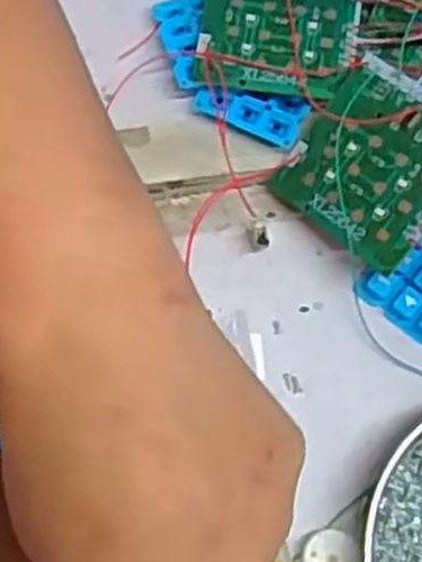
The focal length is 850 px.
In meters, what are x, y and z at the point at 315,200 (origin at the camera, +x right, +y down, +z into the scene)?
(0.047, -0.036, 0.378)

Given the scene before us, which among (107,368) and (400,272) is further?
(400,272)

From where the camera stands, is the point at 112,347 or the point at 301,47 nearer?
the point at 112,347

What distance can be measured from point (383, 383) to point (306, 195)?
0.089m

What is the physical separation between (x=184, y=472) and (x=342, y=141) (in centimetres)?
20.4

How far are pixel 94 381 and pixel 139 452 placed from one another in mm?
21

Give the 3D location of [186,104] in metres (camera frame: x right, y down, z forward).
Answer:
(-0.011, -0.084, 0.400)

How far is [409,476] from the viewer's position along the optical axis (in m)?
0.342

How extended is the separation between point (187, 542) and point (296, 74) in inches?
9.30

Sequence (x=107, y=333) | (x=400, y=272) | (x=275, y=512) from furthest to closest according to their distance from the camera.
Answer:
1. (x=400, y=272)
2. (x=275, y=512)
3. (x=107, y=333)

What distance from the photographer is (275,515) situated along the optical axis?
239 mm

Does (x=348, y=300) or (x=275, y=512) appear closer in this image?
(x=275, y=512)

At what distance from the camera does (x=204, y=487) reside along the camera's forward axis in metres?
0.221

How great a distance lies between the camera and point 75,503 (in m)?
0.214

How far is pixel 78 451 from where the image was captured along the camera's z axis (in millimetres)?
213

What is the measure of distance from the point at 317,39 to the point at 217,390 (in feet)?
0.731

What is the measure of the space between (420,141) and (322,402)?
11.9cm

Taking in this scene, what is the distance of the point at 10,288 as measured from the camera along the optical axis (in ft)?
0.681

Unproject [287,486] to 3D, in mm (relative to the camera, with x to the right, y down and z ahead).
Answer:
(22, 58, 243)

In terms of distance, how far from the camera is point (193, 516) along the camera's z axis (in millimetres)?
219

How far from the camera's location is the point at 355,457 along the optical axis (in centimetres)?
36.3

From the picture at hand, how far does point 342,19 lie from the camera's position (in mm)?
394

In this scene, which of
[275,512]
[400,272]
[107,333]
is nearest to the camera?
[107,333]
